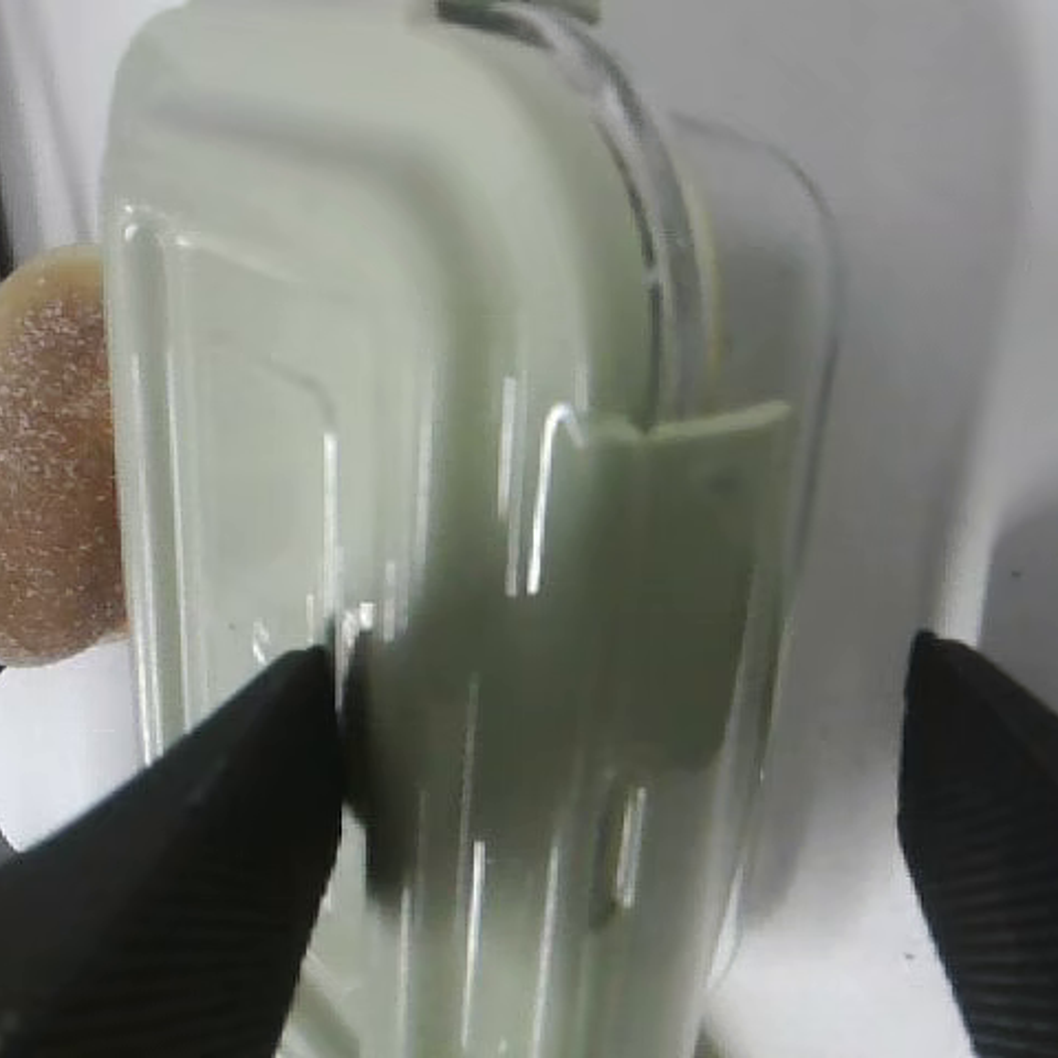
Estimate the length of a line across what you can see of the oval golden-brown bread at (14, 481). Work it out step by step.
Physical size: about 9.2 cm
Edges: (2, 288), (26, 664)
Size in the image = sqrt((26 - 2)^2 + (664 - 288)^2) = 377 px
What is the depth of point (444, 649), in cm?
9.8
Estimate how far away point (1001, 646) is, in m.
0.13
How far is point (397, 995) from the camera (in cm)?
11.7
